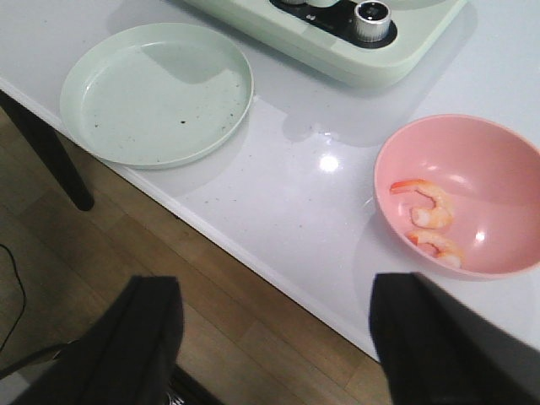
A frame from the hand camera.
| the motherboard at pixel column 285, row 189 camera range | No motherboard in this image |
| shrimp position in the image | column 426, row 215 |
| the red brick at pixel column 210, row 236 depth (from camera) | Not in view |
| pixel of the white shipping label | Not in frame |
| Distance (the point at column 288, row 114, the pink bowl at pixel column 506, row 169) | 19.6 cm |
